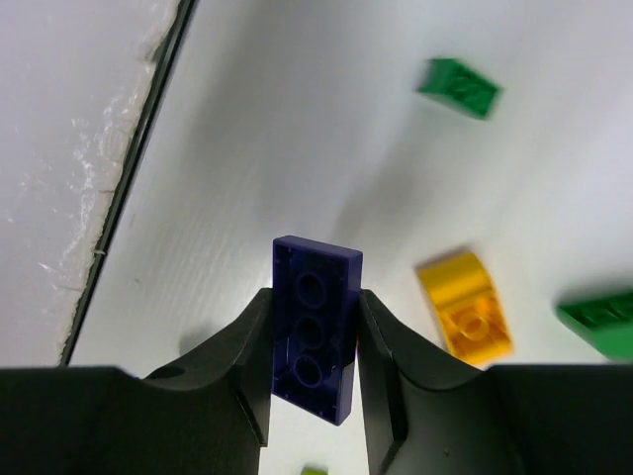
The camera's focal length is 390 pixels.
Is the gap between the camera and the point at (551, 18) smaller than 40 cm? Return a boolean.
true
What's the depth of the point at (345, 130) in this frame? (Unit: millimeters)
Somewhere near 187 mm.
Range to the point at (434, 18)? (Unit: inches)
The depth is 6.9 in.
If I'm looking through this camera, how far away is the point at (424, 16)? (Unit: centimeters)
That's 17.4 cm.
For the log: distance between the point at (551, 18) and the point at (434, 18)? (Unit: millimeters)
That's roughly 54 mm.
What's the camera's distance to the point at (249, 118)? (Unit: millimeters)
Somewhere near 183 mm.
